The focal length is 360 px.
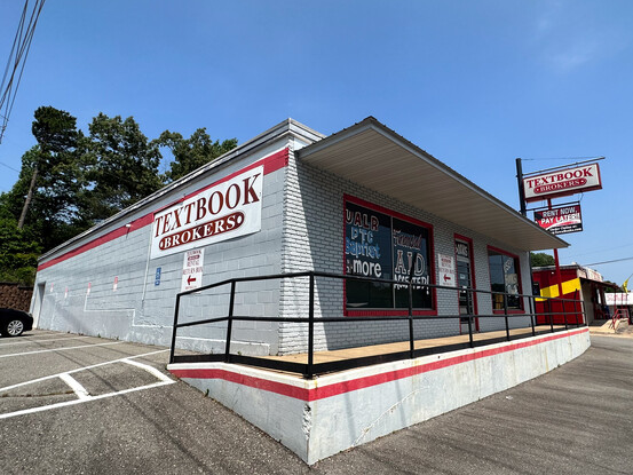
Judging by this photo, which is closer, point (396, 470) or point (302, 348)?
point (396, 470)

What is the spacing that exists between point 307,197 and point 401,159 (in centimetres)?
189

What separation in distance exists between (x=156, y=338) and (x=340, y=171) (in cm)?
643

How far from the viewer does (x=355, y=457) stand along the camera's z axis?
3598 mm

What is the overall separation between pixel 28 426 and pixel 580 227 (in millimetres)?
19430

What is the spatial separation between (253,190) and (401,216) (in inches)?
149

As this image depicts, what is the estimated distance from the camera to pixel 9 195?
39213 mm

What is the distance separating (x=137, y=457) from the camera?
3457 millimetres

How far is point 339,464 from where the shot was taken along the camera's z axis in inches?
136

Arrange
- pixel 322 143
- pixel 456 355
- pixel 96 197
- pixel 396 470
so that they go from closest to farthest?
pixel 396 470 < pixel 456 355 < pixel 322 143 < pixel 96 197

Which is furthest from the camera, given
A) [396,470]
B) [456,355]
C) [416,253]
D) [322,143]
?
[416,253]

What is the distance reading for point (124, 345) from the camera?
10158 millimetres

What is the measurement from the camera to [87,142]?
107ft

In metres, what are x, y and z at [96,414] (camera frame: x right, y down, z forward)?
(-2.34, 1.92, 4.28)

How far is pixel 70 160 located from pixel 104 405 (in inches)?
1475

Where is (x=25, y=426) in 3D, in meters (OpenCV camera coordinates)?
(-2.84, 1.87, 3.99)

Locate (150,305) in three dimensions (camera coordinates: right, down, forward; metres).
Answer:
(-4.30, 1.78, 10.24)

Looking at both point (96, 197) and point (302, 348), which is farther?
point (96, 197)

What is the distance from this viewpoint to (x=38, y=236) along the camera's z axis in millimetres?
37272

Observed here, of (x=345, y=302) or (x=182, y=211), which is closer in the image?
(x=345, y=302)

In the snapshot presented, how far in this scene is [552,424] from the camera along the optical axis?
14.9 ft

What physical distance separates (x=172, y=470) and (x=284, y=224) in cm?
394

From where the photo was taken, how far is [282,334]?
19.8 ft
